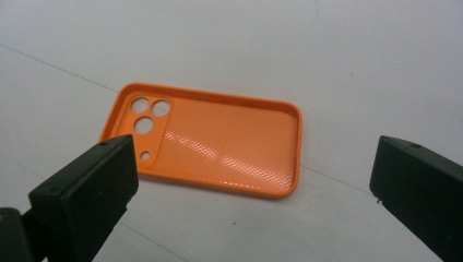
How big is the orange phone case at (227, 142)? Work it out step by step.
Physical span ≈ 15.8 cm
Opposite edges: (105, 125), (299, 152)
Span in pixels = √((299 - 105)² + (152 - 125)²) = 196 px
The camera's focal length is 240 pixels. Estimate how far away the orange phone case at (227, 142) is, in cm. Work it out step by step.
Depth = focal length · physical span / span in pixels = 240 · 15.8 / 196 = 19.3 cm
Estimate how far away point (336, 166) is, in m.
0.176
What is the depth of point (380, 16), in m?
0.233
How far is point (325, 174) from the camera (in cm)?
17.4
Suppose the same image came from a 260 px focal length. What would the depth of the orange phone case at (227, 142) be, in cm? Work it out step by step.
Depth = focal length · physical span / span in pixels = 260 · 15.8 / 196 = 21.0 cm
